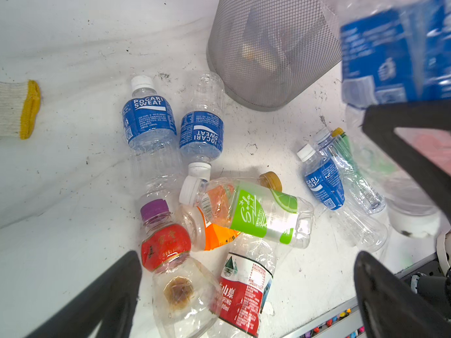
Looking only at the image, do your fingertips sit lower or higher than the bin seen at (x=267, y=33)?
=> lower
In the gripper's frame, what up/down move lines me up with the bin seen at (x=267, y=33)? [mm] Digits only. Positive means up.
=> 75
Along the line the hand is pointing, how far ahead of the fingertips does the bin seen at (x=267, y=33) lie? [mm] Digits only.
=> 267
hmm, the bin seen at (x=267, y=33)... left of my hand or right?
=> right
